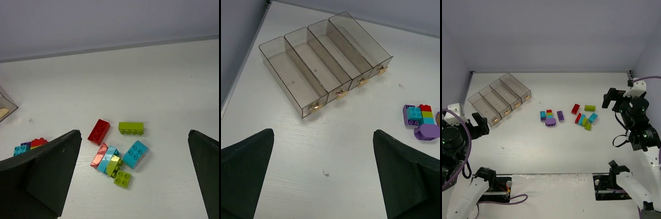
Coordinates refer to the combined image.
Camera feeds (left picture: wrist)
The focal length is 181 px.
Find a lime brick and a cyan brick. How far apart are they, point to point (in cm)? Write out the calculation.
Lime brick: at (131, 128), depth ≈ 45.4 cm
Cyan brick: at (135, 154), depth ≈ 41.3 cm
Difference in the image plane ≈ 5.6 cm
Depth difference = 45.4 − 41.3 = 4.1 cm
Distance = √(difference in the image plane² + depth difference²) = √(5.6² + 4.1²) = 6.9 cm
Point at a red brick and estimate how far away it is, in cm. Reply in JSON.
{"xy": [98, 131], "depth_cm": 47.8}
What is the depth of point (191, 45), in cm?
60.4
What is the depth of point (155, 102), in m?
0.514
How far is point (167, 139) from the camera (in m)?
0.459
